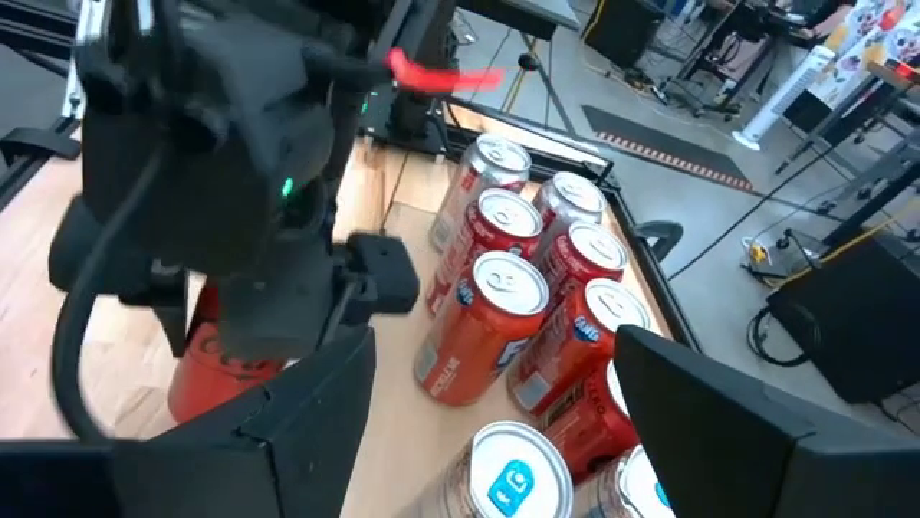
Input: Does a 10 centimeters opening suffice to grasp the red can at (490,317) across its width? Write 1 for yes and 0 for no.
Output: 1
